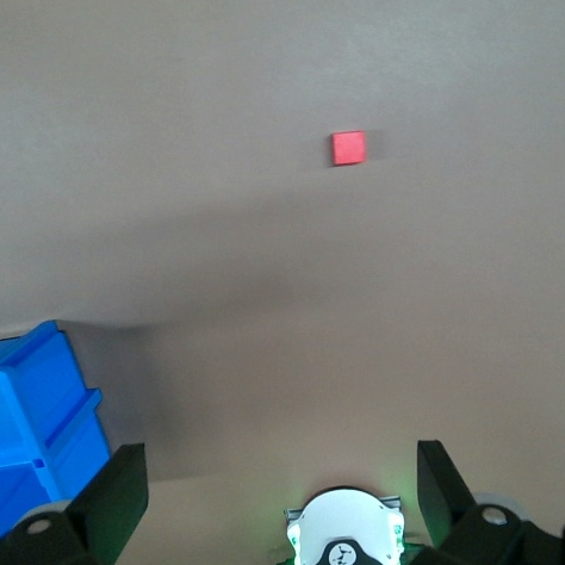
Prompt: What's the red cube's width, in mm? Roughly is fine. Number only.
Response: 39

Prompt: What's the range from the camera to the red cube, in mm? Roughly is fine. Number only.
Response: 535

